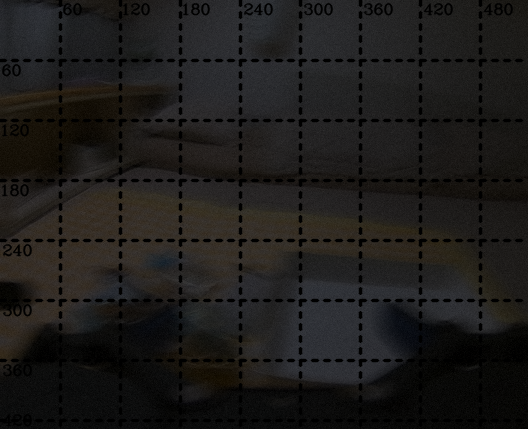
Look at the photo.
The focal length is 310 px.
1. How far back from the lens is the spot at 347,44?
Roughly 121.2 centimetres.
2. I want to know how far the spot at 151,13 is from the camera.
Roughly 125.1 centimetres.
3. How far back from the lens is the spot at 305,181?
Roughly 104.4 centimetres.
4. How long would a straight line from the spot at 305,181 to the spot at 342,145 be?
Roughly 19.1 centimetres.
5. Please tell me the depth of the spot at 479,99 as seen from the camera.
Roughly 118.5 centimetres.
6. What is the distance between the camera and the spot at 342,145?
Roughly 105.8 centimetres.
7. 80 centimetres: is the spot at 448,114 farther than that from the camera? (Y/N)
Y.
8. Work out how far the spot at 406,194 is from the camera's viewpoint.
Roughly 99.1 centimetres.
